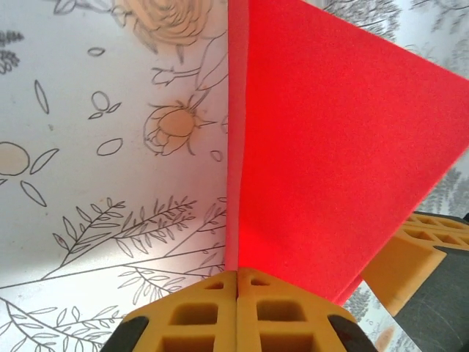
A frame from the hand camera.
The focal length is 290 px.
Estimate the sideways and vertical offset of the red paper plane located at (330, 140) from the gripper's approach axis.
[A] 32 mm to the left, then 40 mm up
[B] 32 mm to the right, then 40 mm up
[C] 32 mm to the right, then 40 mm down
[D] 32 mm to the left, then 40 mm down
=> B
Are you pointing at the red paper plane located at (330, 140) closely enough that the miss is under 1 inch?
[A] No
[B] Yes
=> A
